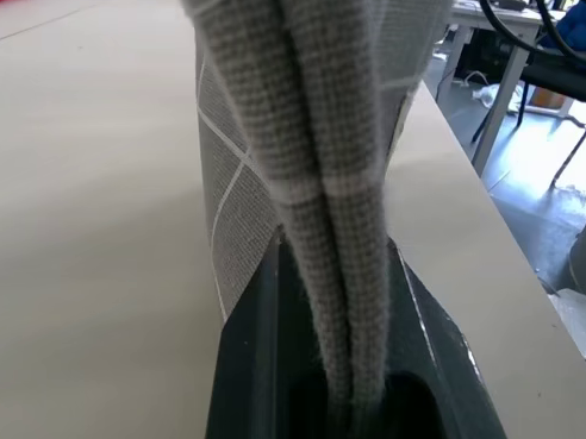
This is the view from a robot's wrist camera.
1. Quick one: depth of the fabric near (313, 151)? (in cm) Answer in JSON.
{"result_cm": 5.8}
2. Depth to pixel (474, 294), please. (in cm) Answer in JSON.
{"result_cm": 17.6}
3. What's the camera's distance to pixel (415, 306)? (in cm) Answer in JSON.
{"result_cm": 6.9}
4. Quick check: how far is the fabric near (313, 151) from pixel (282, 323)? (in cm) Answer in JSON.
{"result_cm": 2.3}
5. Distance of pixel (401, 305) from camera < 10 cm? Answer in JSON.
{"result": true}
